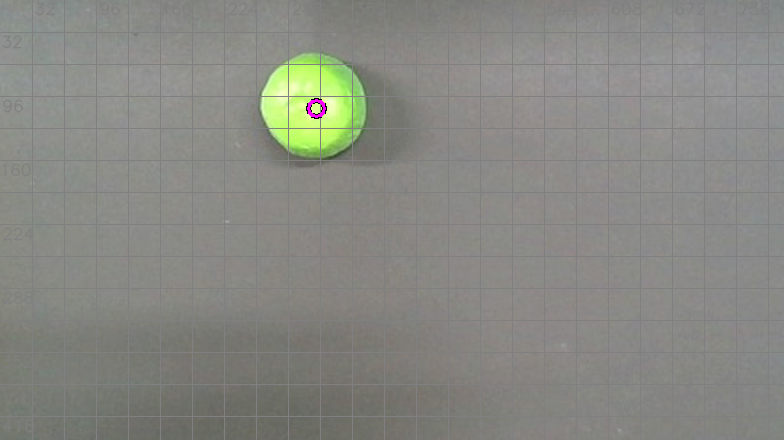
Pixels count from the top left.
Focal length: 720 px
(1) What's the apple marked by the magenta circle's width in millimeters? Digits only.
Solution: 75
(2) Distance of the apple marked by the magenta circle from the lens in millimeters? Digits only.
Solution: 503
